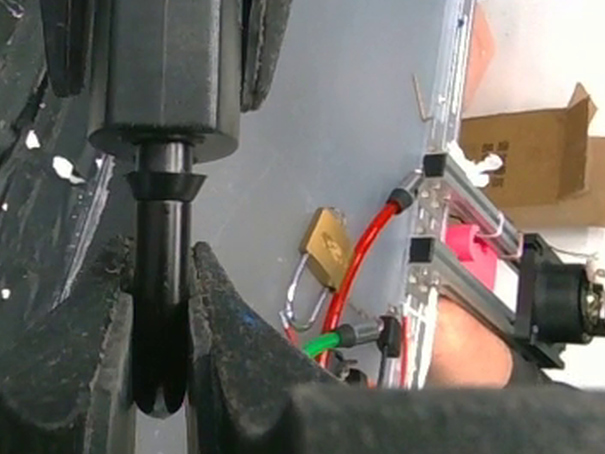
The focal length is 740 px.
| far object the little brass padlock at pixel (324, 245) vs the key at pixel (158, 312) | little brass padlock |
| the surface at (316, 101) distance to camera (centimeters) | 72.1 |
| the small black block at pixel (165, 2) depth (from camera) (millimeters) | 108 |
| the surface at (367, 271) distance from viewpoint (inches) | 31.3 |
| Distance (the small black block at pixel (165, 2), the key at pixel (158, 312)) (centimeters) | 4.7 |
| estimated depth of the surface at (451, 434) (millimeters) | 35 |
